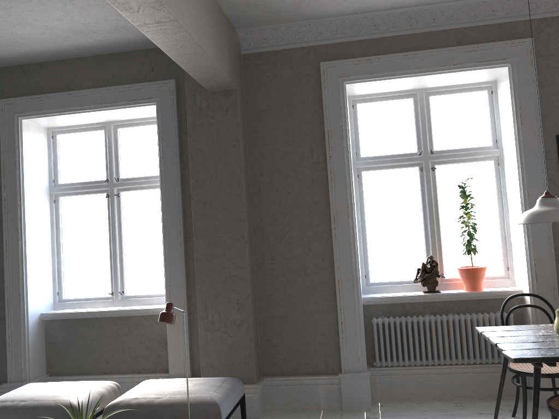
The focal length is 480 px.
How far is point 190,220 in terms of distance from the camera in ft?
14.2

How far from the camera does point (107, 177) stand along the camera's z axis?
489 cm

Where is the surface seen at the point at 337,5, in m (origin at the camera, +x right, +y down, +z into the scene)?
(0.30, -1.64, 3.88)

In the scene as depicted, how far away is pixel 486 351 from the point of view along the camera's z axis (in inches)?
162

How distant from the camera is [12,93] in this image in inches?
183

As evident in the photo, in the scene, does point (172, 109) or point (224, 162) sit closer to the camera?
point (224, 162)

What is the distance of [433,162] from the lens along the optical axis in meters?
4.45

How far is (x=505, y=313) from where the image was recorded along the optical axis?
159 inches

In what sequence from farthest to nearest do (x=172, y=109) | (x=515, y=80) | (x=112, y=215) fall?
(x=112, y=215), (x=172, y=109), (x=515, y=80)

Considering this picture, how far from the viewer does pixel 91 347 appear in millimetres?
4630

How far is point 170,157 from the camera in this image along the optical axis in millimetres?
4359

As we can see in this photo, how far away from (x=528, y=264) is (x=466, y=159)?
108cm

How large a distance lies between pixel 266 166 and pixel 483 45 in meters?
2.09

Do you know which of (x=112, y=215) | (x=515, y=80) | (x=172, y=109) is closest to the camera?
(x=515, y=80)

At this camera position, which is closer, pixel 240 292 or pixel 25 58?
pixel 240 292

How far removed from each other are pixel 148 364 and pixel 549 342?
342 cm

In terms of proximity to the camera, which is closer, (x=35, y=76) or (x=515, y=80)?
(x=515, y=80)

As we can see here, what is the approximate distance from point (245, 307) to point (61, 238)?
2.25m

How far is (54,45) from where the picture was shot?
4.27 meters

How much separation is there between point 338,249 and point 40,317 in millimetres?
2966

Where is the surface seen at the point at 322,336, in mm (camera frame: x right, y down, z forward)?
(192, 1085, 4117)

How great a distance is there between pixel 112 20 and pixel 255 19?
45.1 inches

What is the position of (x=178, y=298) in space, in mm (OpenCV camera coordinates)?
(-1082, 791, 4283)
